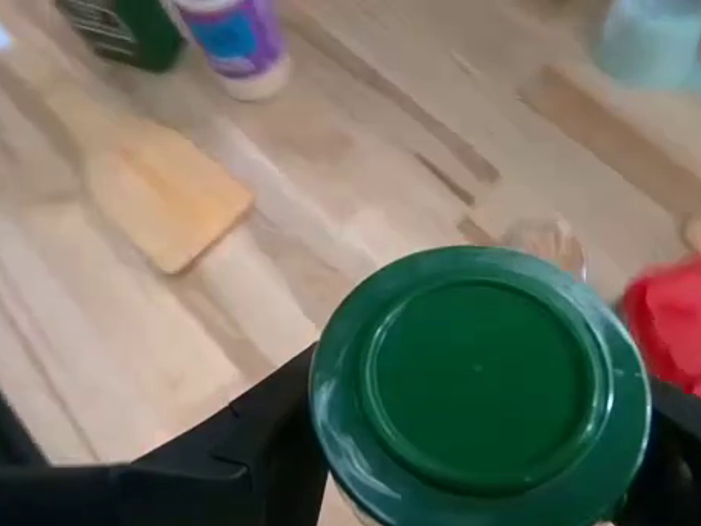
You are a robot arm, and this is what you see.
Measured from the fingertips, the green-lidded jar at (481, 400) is 0.04 m away.
